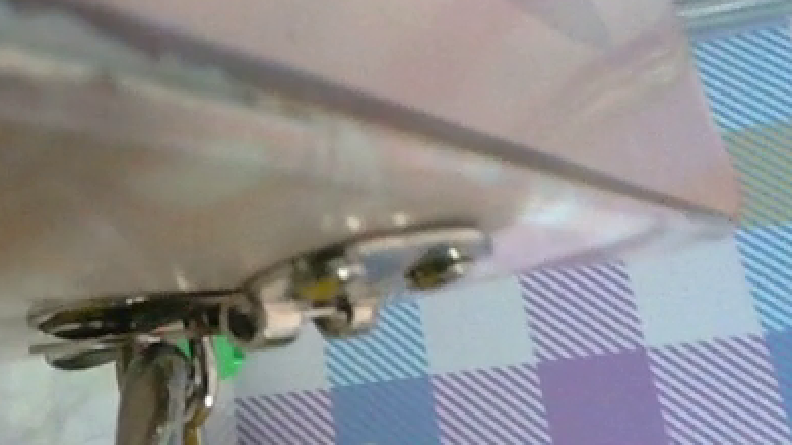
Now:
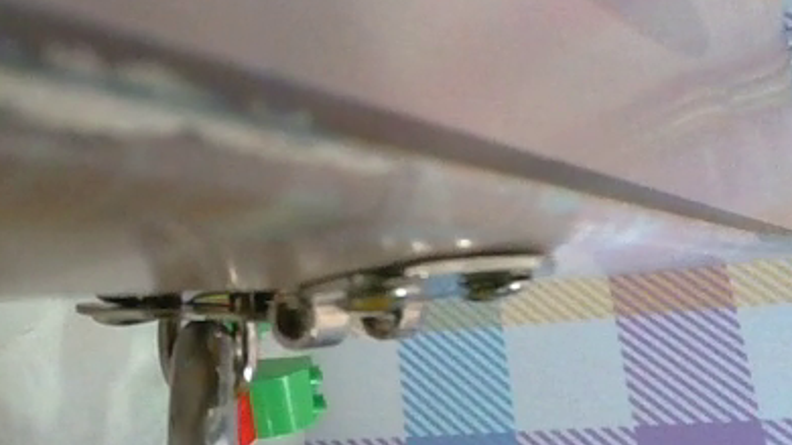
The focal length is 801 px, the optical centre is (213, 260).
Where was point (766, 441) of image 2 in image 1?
[651, 366]
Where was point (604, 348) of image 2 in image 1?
[506, 292]
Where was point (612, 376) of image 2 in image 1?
[514, 317]
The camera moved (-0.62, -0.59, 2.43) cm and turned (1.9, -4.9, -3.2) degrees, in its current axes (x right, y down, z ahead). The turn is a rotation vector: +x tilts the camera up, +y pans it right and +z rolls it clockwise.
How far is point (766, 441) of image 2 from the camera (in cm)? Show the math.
In image 1: (651, 366)
Lens distortion: too large to triangulate
Estimated depth: about 59.2 cm
